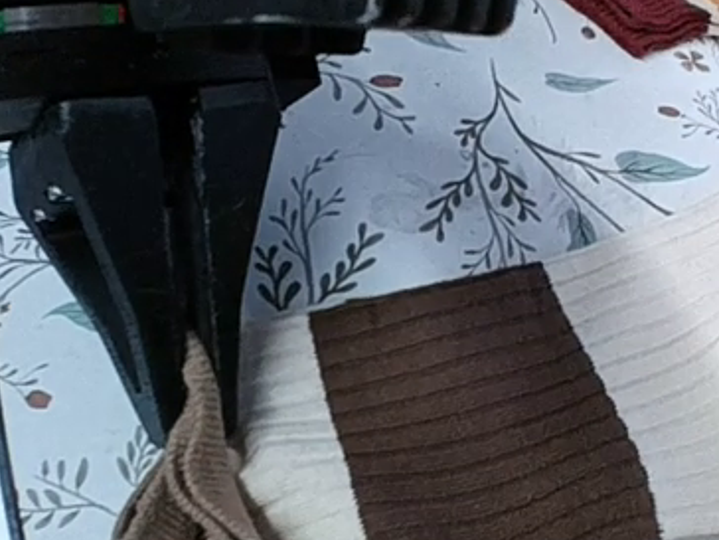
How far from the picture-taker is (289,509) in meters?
0.138

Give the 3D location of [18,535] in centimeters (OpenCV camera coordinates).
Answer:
(-8.8, 6.8, 14.9)

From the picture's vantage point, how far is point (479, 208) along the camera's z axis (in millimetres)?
197

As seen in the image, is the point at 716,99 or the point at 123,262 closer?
the point at 123,262

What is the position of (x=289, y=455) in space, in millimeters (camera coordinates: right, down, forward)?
(-15, 41, 146)

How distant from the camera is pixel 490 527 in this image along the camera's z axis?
0.134 metres

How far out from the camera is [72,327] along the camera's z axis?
0.185m

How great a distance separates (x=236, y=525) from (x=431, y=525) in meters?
0.041

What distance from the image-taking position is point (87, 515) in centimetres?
15.2

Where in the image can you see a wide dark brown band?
[480,436]

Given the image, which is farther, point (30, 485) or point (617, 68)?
point (617, 68)

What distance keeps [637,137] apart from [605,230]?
1.73 inches

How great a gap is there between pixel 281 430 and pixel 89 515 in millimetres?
55

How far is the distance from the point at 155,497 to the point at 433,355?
7.3cm

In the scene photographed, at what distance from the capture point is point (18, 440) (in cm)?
16.5

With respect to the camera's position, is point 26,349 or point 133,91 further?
point 26,349

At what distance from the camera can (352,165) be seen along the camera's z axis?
0.212 metres

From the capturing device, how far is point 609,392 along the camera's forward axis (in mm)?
153
